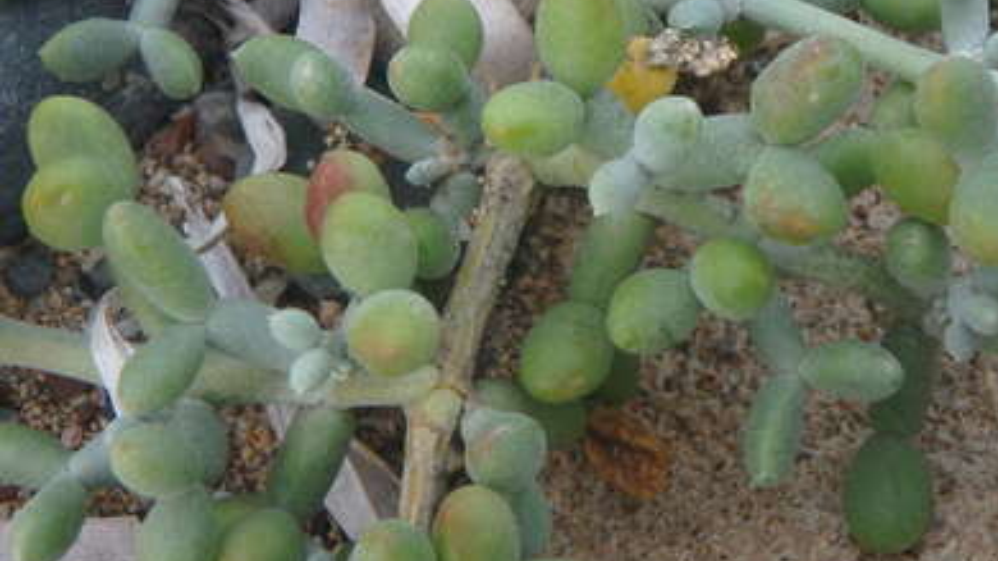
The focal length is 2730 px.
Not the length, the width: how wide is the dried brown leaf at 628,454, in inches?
That'd be about 0.3 in.
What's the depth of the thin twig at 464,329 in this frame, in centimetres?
Roughly 27.8 cm.
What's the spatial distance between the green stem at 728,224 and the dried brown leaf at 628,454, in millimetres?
Roughly 33 mm in a straight line.
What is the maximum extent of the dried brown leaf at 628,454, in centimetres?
1.1 cm.
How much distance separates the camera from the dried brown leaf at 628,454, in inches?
The camera is 11.7 in from the dried brown leaf at 628,454.
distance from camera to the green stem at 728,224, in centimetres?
The depth is 27.7 cm.
